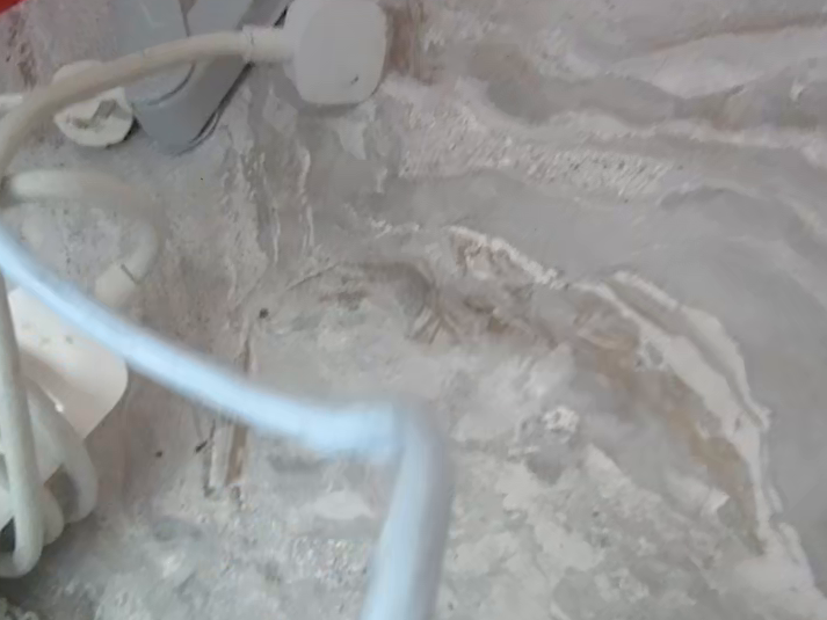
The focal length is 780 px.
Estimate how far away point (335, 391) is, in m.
0.239
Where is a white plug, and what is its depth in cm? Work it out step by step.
Position in the image: (335, 26)
Opposite edges: (294, 48), (386, 48)
Span in pixels = 386 - 294 = 92 px
Physical span ≈ 3.5 cm
Depth = focal length * physical span / span in pixels = 780 * 3.5 / 92 = 29.7 cm
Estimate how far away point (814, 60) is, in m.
0.238
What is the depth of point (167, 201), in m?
0.310
